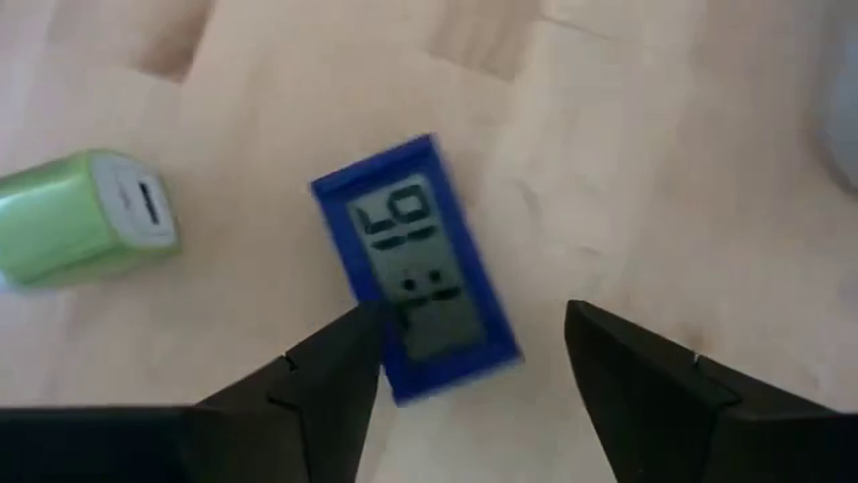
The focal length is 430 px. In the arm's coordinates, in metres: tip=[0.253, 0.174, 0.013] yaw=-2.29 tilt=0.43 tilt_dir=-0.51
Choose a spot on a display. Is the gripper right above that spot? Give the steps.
Display: pixel (417, 269)
Going straight down, the gripper lands at: (472, 317)
Gap right in the picture ≈ -0.014 m
Gap up in the picture ≈ 0.013 m
Picture right, in the arm's axes = (cos(yaw), sin(yaw)) = (cos(-2.29), sin(-2.29)) = (-0.659, -0.752)
Picture up, in the arm's axes = (-sin(yaw), cos(yaw)) = (0.752, -0.659)
Move = gap right · picture right + gap up · picture up = -0.014 · (-0.659, -0.752) + 0.013 · (0.752, -0.659) = (0.019, 0.002) m
New position = tip + move = (0.253, 0.174) + (0.019, 0.002) = (0.272, 0.176) m
Distance to move = √(0.019² + 0.002²) = 0.019 m
Lined up (within 0.02 m)? 0.019 < 0.02, so yes
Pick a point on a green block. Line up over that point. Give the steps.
Green block: pixel (87, 213)
Going straight down, the gripper lands at: (472, 317)
Gap right in the picture ≈ -0.093 m
Gap up in the picture ≈ 0.026 m
Picture right, in the arm's axes = (cos(yaw), sin(yaw)) = (cos(-2.29), sin(-2.29)) = (-0.659, -0.752)
Picture up, in the arm's axes = (-sin(yaw), cos(yaw)) = (0.752, -0.659)
Move = gap right · picture right + gap up · picture up = -0.093 · (-0.659, -0.752) + 0.026 · (0.752, -0.659) = (0.081, 0.053) m
New position = tip + move = (0.253, 0.174) + (0.081, 0.053) = (0.334, 0.227) m
Distance to move = √(0.081² + 0.053²) = 0.097 m
Already lined up (within 0.02 m)? 0.097 ≥ 0.02, so no
